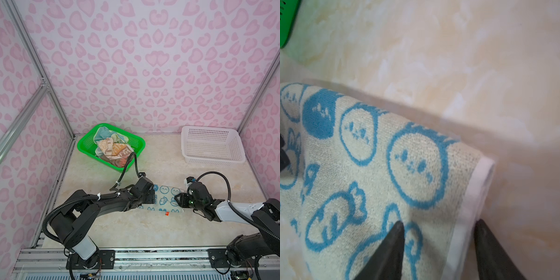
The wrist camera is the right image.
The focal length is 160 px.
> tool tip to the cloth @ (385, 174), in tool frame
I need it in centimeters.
4 cm to the left; 2 cm up; 3 cm forward
